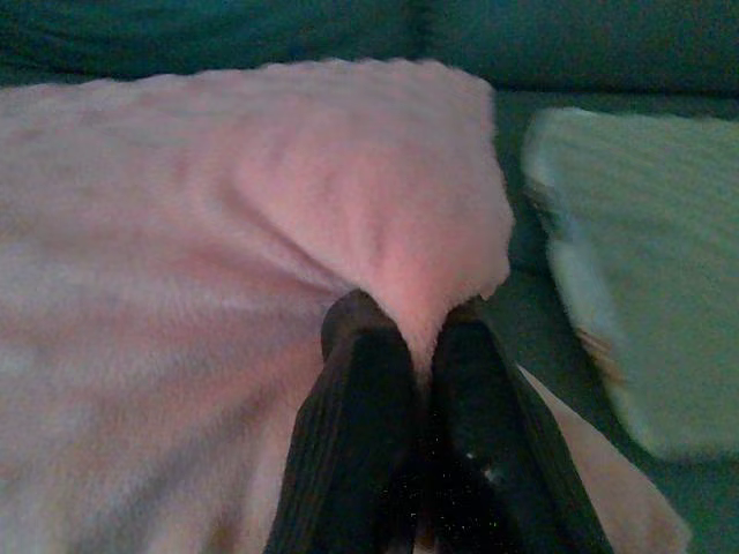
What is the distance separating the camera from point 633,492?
87mm

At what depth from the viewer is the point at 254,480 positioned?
0.079 m

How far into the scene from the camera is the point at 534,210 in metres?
0.363

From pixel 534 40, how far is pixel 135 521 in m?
0.554

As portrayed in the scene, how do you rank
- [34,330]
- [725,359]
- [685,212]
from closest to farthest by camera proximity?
1. [34,330]
2. [725,359]
3. [685,212]

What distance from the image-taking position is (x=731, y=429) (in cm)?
22.1

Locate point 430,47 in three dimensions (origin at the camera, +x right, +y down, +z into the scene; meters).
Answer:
(0.065, -0.249, 0.508)

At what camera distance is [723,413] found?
0.737 feet

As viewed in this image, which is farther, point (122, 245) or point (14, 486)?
point (122, 245)

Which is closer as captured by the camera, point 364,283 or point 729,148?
point 364,283

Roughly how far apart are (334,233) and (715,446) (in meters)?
0.234

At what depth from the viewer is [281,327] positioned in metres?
0.099

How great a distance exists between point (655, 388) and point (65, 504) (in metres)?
0.261

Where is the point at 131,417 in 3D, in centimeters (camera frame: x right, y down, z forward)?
(-4.3, 2.6, 8.4)

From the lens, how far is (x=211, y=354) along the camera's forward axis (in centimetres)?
9.5

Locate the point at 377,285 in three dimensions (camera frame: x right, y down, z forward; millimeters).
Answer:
(1, 2, 79)

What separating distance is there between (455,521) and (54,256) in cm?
10.6

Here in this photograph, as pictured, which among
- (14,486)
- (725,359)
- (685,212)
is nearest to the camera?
(14,486)

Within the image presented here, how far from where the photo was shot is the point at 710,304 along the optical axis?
25.1 centimetres

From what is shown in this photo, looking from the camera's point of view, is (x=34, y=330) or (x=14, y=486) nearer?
(x=14, y=486)

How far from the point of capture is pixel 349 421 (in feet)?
0.197

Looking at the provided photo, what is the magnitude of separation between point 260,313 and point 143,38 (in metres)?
0.493
